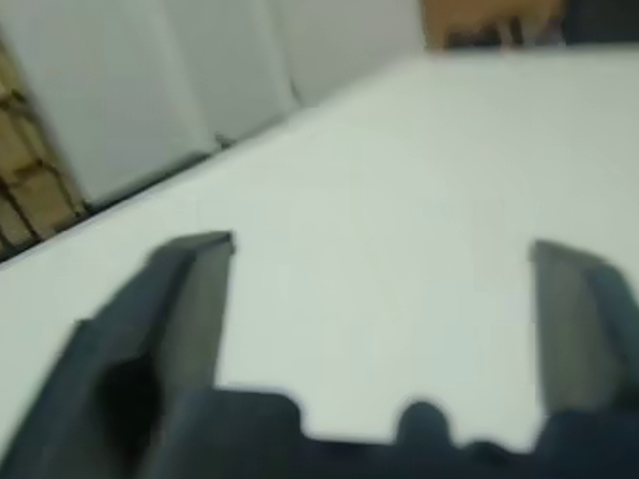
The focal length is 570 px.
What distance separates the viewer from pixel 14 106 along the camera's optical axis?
2266mm

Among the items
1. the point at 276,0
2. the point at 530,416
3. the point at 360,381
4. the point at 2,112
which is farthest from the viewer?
the point at 276,0

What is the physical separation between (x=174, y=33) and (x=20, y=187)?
1.025 metres

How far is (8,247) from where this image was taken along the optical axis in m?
2.192

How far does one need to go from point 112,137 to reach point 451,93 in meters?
2.264

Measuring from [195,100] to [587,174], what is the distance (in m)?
2.697

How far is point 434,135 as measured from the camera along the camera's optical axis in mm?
631

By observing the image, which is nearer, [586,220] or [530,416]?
[530,416]

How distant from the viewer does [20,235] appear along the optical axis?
229.6 cm

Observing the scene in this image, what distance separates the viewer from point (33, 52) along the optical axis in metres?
2.459

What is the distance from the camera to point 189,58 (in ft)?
9.500

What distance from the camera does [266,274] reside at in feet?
1.413

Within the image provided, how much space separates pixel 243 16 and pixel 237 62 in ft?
0.735

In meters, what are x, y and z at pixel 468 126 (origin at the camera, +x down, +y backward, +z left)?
(-0.126, -0.635, -0.166)

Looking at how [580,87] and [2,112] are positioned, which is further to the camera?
[2,112]

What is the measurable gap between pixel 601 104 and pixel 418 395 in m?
0.465

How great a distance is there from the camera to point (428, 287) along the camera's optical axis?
365 millimetres

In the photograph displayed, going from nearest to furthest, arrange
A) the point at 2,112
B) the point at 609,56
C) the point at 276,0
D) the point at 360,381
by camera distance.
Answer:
1. the point at 360,381
2. the point at 609,56
3. the point at 2,112
4. the point at 276,0

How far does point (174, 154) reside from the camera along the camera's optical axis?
9.643 feet

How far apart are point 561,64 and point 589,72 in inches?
2.70

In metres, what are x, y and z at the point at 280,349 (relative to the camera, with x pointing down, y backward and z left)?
(0.066, -0.342, 0.024)

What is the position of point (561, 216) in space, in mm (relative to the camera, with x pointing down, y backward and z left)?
(-17, -406, -177)

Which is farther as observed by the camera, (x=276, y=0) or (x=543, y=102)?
(x=276, y=0)
